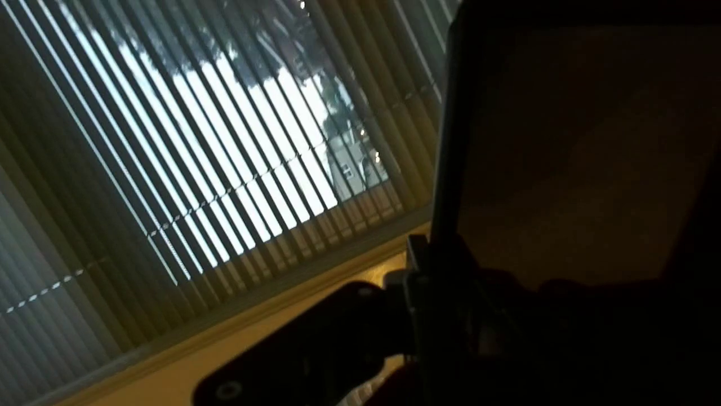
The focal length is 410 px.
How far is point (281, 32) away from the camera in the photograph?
48.5cm

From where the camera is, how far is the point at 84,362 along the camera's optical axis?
0.569 m

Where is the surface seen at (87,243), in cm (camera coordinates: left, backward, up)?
(35.3, -53.0, -4.8)

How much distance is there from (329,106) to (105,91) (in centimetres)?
27.2

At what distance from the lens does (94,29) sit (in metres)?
0.490

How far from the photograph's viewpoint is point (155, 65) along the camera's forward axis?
493mm

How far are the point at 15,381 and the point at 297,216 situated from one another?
18.38 inches

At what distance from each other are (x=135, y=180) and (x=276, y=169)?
17.8cm

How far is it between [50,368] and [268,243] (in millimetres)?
358

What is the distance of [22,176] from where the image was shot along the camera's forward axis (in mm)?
515

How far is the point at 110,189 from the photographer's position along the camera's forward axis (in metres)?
0.519

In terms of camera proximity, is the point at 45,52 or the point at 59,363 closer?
the point at 45,52

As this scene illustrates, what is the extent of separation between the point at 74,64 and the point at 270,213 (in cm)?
29.3

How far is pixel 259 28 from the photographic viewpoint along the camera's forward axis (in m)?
0.485

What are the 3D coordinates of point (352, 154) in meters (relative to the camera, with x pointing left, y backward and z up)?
(0.013, -0.505, 0.062)

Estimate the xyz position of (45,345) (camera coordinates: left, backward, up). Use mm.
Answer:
(434, -565, -191)

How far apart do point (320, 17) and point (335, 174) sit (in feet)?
0.603

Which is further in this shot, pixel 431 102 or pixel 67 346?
pixel 67 346

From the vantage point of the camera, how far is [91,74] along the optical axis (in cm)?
49.8

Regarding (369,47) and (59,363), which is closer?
(369,47)

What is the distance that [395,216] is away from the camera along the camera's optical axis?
518mm
